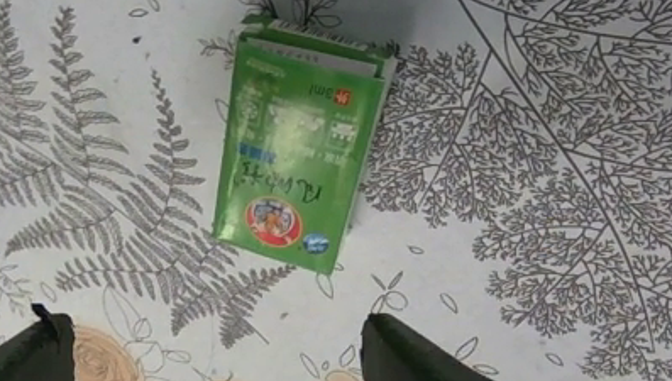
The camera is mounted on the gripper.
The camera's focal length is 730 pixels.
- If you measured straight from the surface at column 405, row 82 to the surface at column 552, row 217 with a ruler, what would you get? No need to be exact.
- approximately 2 in
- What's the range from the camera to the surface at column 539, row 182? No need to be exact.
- approximately 7 in
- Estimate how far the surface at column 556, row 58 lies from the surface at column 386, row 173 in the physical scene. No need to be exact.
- approximately 2 in
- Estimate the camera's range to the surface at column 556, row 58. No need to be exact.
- approximately 7 in
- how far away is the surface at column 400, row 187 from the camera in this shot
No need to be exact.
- approximately 8 in
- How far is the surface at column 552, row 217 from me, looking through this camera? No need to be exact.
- approximately 7 in
